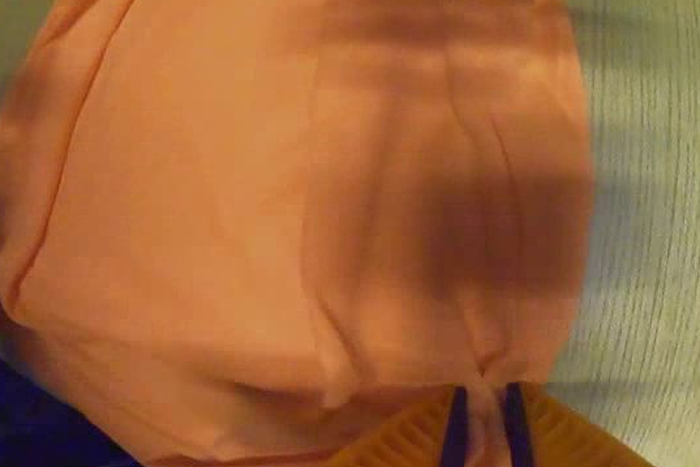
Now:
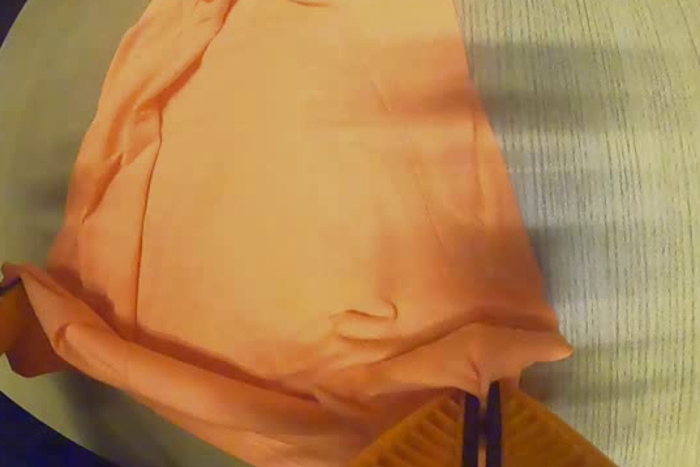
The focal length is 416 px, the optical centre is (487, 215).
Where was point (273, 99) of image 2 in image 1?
out of view
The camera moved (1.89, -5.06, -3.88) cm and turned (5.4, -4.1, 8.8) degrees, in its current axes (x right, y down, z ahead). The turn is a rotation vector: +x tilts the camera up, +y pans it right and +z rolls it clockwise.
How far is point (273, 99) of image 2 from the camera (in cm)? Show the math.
In image 1: out of view, so can't triangulate
Estimated depth ≈ 17.9 cm
